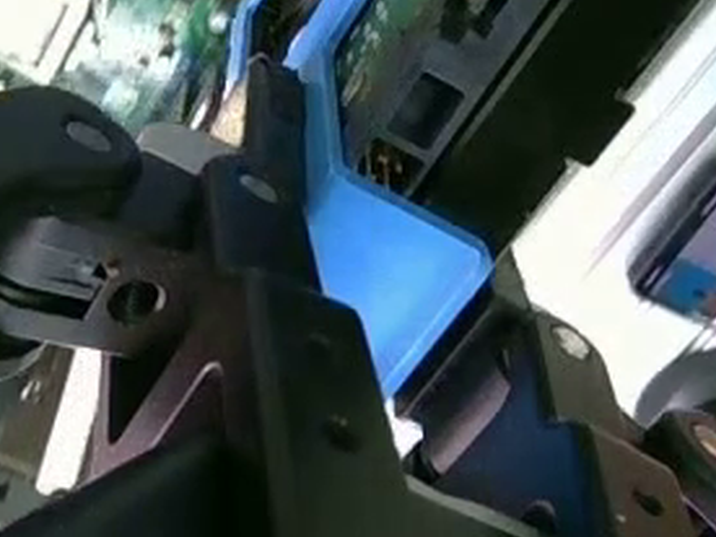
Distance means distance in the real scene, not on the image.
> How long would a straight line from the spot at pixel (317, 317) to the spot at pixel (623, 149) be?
about 409 mm
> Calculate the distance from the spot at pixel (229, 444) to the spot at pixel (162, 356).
about 28 mm
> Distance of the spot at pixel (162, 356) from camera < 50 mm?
no
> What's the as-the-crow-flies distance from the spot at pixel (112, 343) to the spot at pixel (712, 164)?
about 427 mm
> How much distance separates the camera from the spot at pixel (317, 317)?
about 94 mm
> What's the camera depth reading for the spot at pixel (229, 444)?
about 82 mm
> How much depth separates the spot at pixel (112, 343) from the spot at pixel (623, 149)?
about 373 mm
